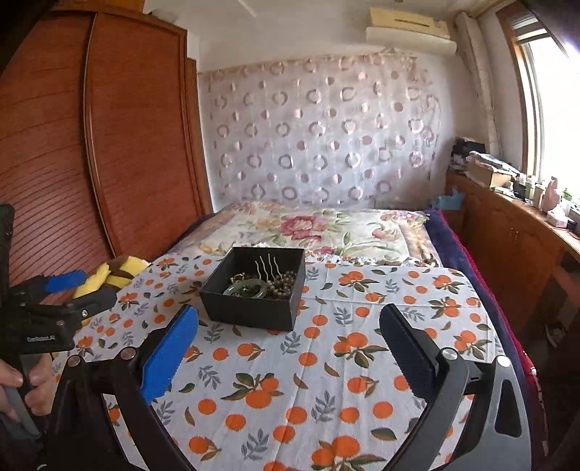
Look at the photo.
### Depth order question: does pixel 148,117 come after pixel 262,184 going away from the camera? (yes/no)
No.

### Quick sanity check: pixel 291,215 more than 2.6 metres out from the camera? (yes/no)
No.

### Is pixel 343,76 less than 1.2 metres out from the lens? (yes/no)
No.

